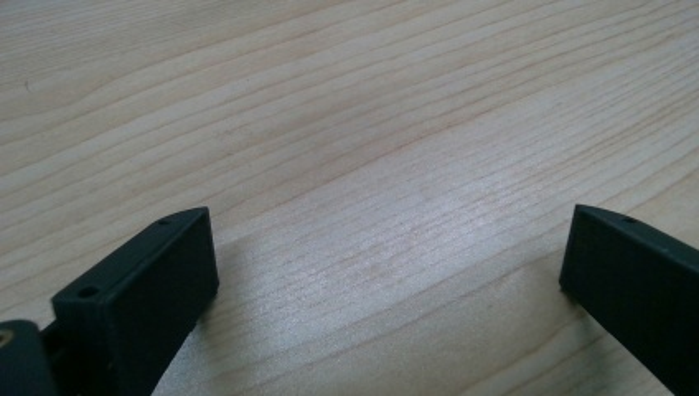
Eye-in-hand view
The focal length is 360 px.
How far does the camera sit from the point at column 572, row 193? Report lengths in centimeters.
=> The camera is 12.1 centimeters from the point at column 572, row 193.
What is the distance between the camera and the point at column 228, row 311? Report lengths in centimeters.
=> I'd estimate 10.4 centimeters.
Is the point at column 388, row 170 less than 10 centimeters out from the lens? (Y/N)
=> N
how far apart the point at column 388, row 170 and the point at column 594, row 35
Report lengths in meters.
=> 0.115 meters or so.
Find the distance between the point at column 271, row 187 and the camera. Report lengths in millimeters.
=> Looks like 122 millimeters.
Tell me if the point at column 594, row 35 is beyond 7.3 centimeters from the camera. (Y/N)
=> Y
